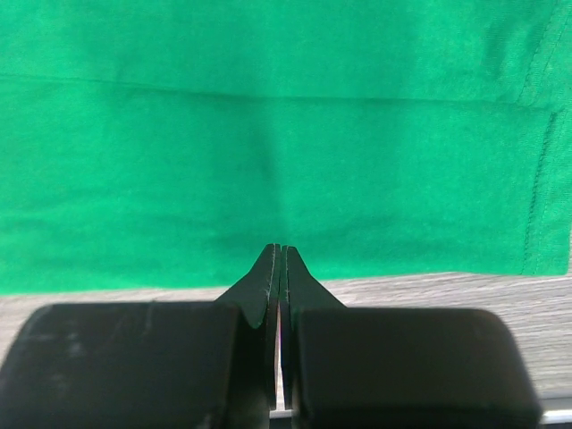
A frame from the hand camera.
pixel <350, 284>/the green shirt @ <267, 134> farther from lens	Pixel <350, 284>
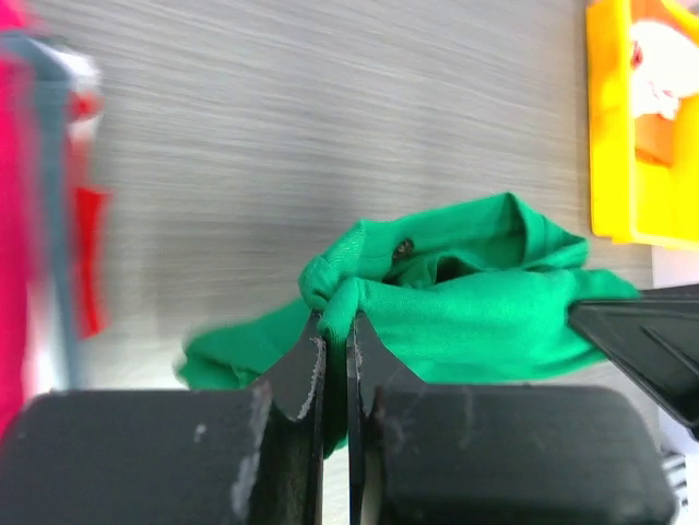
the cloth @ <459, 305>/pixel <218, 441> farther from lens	The cloth @ <459, 305>
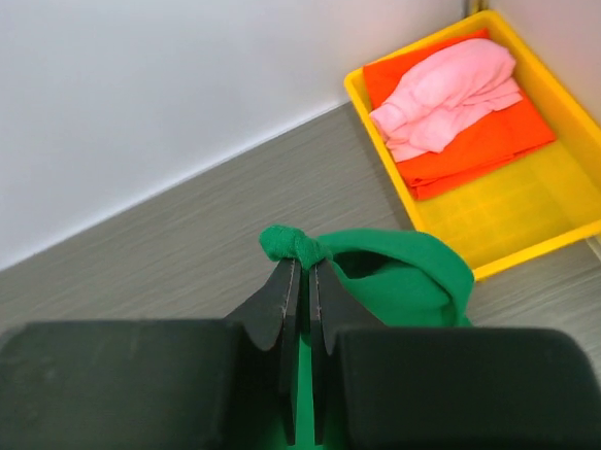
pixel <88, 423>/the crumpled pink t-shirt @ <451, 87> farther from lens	The crumpled pink t-shirt @ <451, 87>
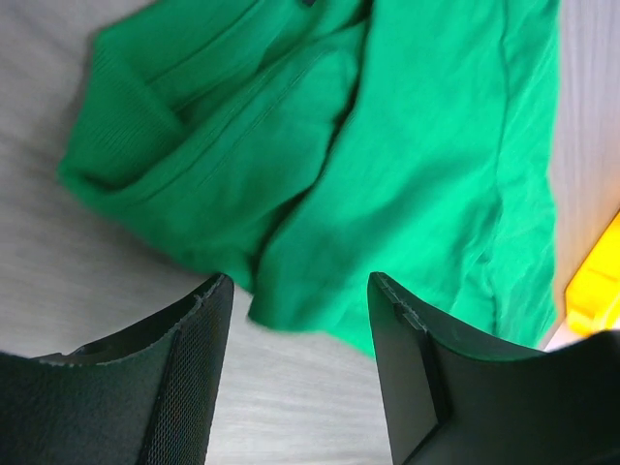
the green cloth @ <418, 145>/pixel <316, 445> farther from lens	Pixel <316, 445>
